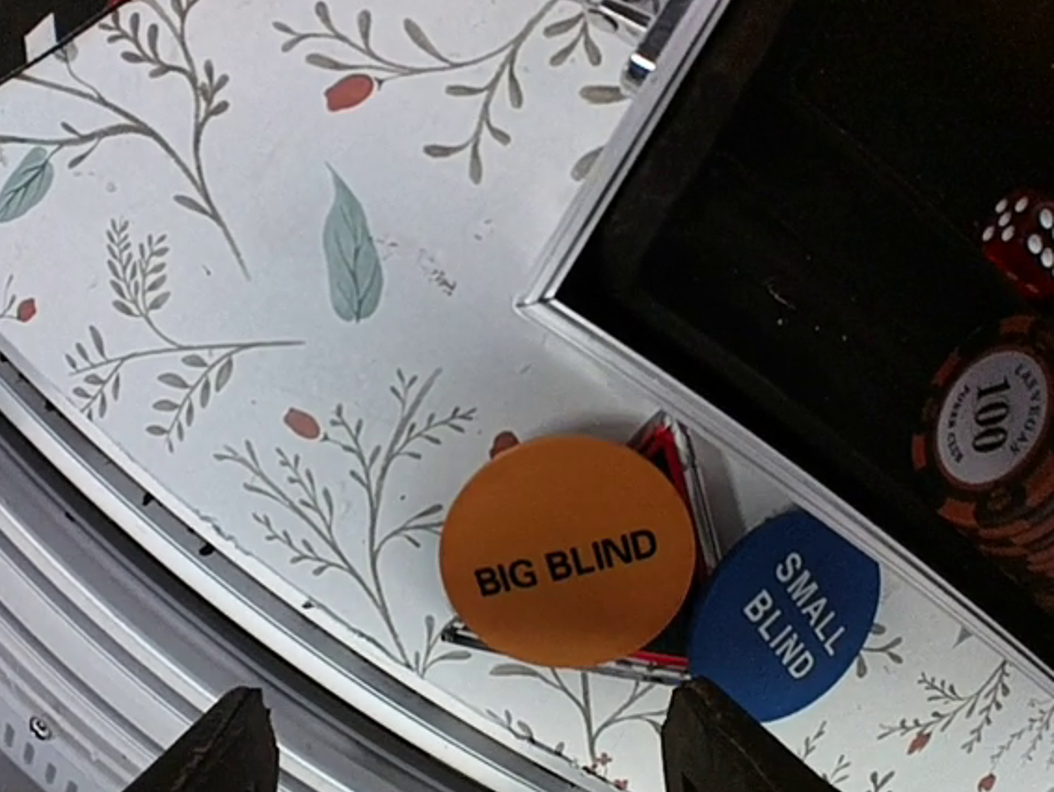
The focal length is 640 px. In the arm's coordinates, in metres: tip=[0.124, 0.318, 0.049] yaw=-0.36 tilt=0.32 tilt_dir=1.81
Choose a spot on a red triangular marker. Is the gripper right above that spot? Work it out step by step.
Red triangular marker: pixel (667, 450)
Going straight down, the gripper lands at: (493, 634)
Offset right in the picture ≈ 0.033 m
Offset up in the picture ≈ 0.035 m
Picture right, in the arm's axes = (cos(yaw), sin(yaw)) = (cos(-0.36), sin(-0.36)) = (0.936, -0.352)
Picture up, in the arm's axes = (-sin(yaw), cos(yaw)) = (0.352, 0.936)
Move = offset right · picture right + offset up · picture up = 0.033 · (0.936, -0.352) + 0.035 · (0.352, 0.936) = (0.043, 0.021) m
New position = tip + move = (0.124, 0.318) + (0.043, 0.021) = (0.167, 0.339) m
Distance to move = √(0.043² + 0.021²) = 0.048 m
Lined up (within 0.02 m)? 0.048 ≥ 0.02, so no
